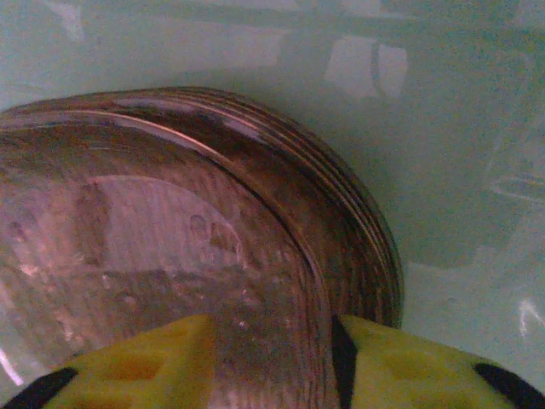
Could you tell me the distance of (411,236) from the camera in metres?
0.10

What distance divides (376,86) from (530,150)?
3.9 centimetres

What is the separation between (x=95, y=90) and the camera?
0.402 ft

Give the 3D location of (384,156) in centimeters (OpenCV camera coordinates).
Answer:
(3.2, -1.4, 9.3)

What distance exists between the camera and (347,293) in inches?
3.59

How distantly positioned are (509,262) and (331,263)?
1.98 inches

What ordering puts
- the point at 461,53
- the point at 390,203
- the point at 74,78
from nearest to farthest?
1. the point at 461,53
2. the point at 390,203
3. the point at 74,78

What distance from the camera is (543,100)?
7.4 centimetres

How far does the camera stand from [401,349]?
6.9 cm

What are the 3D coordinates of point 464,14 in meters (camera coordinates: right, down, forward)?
(0.043, -0.042, 0.073)

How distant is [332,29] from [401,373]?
83mm

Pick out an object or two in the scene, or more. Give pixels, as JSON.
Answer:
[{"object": "top plate", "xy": [171, 221]}]

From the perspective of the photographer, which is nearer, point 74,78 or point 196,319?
point 196,319

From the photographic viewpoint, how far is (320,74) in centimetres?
9.0

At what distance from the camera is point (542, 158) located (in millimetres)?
79

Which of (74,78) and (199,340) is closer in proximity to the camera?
(199,340)

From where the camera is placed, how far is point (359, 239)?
9.1 cm

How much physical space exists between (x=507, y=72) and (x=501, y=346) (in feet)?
0.27
